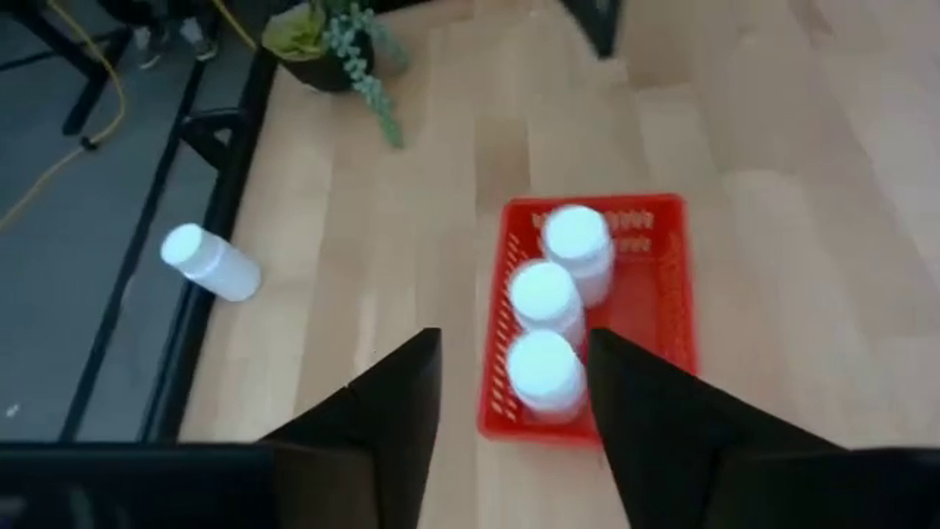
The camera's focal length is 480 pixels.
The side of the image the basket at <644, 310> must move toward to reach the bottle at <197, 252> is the left.
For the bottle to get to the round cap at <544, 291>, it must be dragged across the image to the right.
